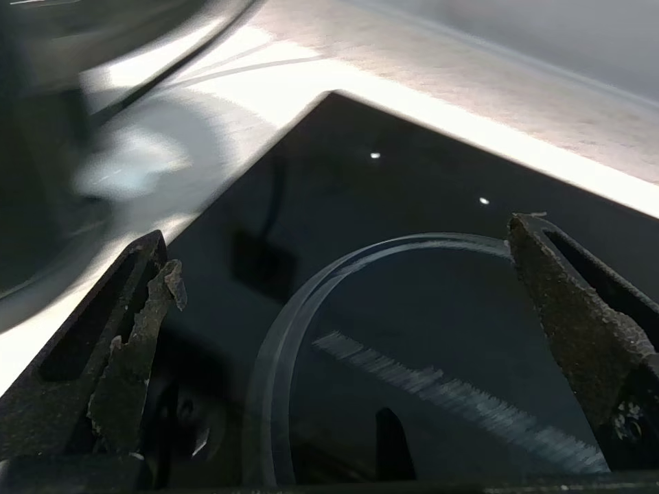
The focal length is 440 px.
Seen from the camera, the spot at (410, 52) lies at a depth of thirty-four centimetres.
In this image, the depth of the spot at (300, 426) is roughly fifteen centimetres.
When the spot at (160, 275) and the spot at (480, 224) are compared by distance to the camera, the closer is the spot at (160, 275).
Along the camera's viewing axis, the spot at (542, 172) is twenty-eight centimetres out.
Looking through the camera, the spot at (270, 97) is about twenty-nine centimetres away.
